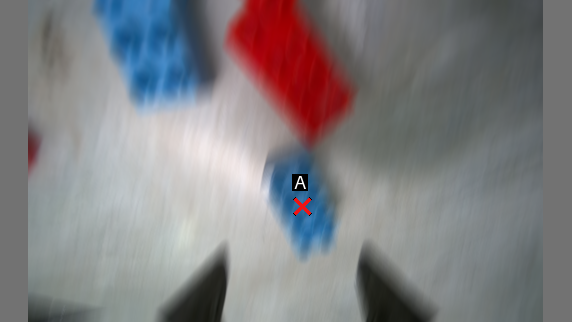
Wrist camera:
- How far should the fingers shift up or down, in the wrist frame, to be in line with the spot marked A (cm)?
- up 1.0 centimeters
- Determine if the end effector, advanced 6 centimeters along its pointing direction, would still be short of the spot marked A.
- no
